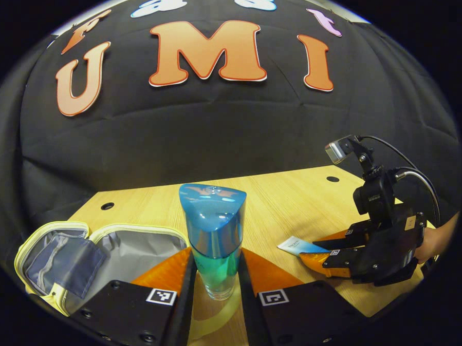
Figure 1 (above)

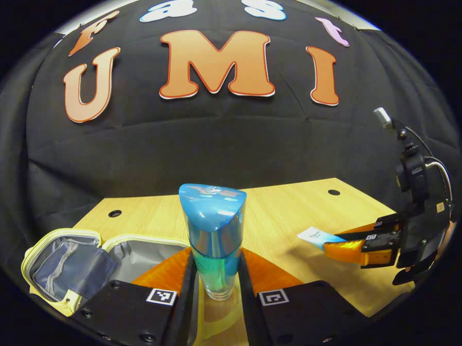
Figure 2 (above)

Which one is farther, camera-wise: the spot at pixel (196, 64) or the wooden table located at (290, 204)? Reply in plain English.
That's the wooden table located at (290, 204).
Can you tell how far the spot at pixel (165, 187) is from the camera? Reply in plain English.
I'd say 647mm.
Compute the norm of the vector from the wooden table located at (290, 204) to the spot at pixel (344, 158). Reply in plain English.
~475mm
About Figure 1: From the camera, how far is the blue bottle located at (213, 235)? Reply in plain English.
It's roughly 82mm from the lens.
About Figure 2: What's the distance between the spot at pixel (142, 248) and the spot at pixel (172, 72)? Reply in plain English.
Somewhere around 601mm.
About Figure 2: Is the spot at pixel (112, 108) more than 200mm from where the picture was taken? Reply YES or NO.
YES
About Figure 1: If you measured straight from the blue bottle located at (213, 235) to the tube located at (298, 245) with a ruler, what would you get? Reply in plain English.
Close to 306mm.
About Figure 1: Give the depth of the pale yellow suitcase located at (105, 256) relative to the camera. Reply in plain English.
That's 238mm.
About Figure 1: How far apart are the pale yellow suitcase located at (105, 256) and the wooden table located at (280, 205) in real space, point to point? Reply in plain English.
They're about 498mm apart.
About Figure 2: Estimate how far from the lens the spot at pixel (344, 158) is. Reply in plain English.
It's 728mm away.
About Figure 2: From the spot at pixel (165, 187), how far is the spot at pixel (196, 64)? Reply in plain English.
I get 552mm.
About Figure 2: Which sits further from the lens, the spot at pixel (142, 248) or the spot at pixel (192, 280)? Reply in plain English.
Farther: the spot at pixel (142, 248)
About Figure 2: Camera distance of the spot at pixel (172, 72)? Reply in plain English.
The depth is 428mm.
